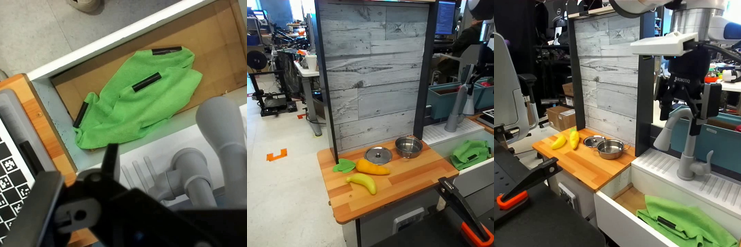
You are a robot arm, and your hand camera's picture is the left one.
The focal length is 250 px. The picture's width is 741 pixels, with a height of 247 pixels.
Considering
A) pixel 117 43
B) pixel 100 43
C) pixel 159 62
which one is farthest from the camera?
pixel 159 62

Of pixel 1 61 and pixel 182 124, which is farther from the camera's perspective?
pixel 1 61

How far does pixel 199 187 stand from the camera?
0.27 metres

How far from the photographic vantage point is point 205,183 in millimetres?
278

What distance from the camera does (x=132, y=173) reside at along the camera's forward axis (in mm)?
371

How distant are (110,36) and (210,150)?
0.681 ft

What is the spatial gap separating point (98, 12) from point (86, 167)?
64.7 centimetres

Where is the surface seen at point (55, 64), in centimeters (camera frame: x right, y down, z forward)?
(-9.3, -8.2, 35.9)

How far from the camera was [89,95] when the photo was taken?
16.92 inches

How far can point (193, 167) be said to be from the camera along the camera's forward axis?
0.31 metres

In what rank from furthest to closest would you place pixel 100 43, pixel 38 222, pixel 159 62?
pixel 159 62, pixel 100 43, pixel 38 222

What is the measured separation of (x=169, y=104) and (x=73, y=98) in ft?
0.55

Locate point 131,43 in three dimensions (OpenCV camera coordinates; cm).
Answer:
(1.3, -13.0, 40.6)

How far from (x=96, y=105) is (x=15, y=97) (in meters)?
0.12

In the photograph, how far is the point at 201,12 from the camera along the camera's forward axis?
0.38m

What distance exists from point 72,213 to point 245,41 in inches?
15.45

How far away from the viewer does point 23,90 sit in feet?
1.17

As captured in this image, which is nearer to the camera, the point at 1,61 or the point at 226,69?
the point at 226,69

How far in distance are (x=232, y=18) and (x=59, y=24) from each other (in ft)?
2.15

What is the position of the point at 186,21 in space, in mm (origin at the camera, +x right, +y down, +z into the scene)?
(99, -161, 389)

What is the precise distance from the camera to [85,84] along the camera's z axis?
43.1 cm

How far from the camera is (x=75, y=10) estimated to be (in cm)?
86.7

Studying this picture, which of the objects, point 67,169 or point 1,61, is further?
point 1,61
